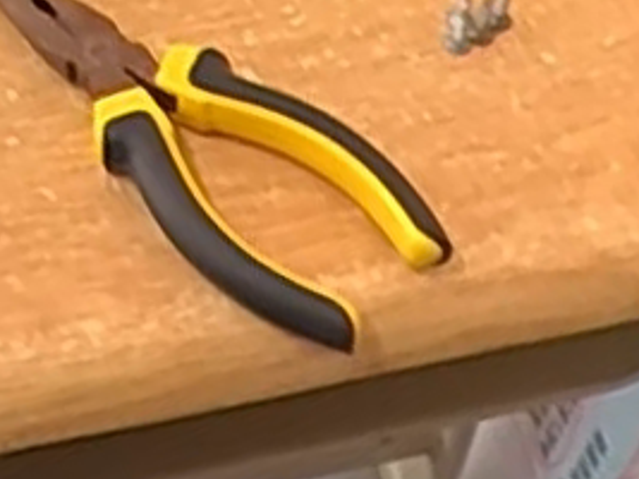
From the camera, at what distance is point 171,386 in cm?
37.8

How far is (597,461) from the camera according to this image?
2.884 ft

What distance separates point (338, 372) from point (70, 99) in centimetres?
10.4

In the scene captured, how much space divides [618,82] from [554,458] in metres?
0.549

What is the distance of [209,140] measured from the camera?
1.331ft

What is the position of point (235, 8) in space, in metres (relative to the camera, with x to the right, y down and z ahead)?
(-0.024, -0.066, 0.436)

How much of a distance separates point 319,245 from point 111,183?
5.7cm

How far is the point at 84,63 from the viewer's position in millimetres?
408

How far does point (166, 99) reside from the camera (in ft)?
1.315

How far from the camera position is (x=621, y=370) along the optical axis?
56.0 cm

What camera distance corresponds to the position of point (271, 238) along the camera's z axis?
395 millimetres

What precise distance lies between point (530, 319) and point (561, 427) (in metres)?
0.551

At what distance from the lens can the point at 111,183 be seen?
396 mm

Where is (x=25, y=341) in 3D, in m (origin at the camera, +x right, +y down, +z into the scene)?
(-0.073, 0.025, 0.374)

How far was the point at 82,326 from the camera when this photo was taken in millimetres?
378

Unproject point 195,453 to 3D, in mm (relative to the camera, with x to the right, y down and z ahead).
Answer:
(-44, 75, 535)
